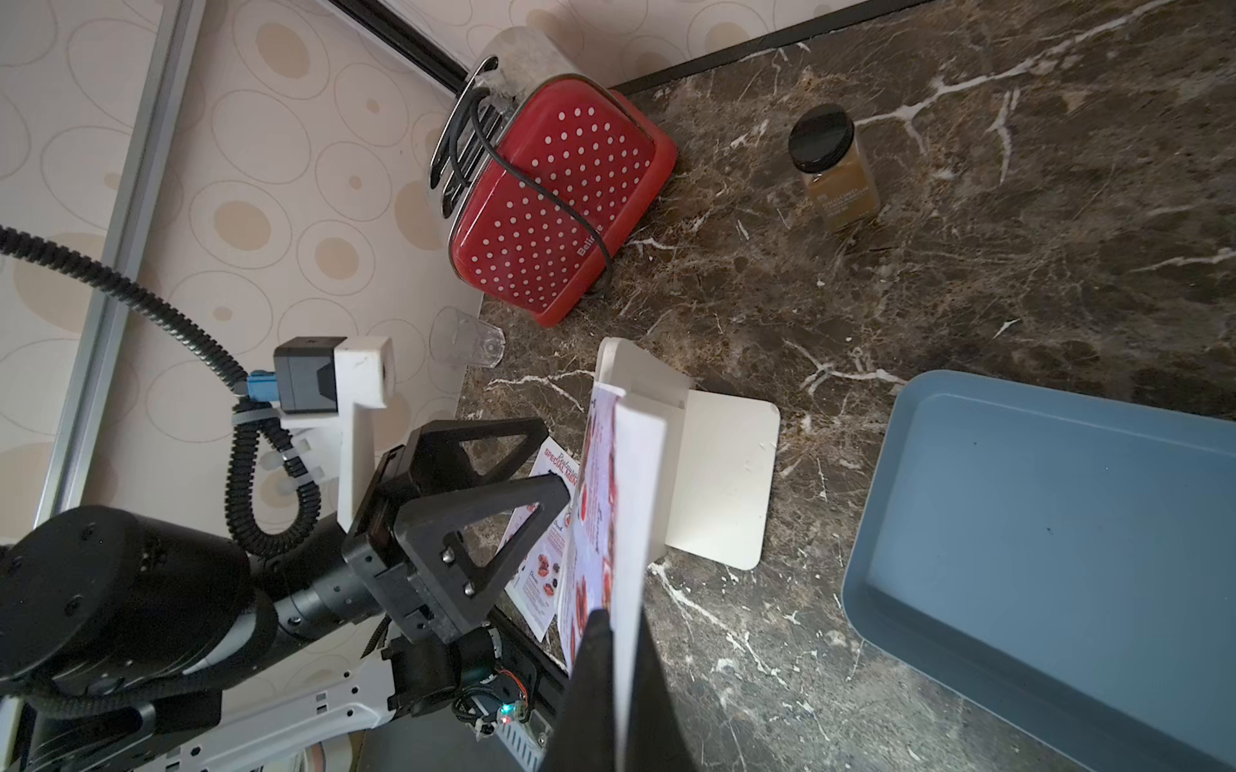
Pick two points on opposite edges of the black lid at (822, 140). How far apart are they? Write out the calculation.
Real size ≈ 4.4 cm
Opposite edges: (800, 118), (841, 159)
Size in pixels = sqrt((841 - 800)^2 + (159 - 118)^2) = 58 px
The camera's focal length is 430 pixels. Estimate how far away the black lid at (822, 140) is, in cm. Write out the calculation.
Depth = focal length * real size / size in pixels = 430 * 4.4 / 58 = 32.6 cm
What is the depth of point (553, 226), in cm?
49.5
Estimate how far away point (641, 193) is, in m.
0.518
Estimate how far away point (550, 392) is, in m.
0.615
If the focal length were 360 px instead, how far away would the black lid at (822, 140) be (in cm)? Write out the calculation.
Depth = focal length * real size / size in pixels = 360 * 4.4 / 58 = 27.3 cm
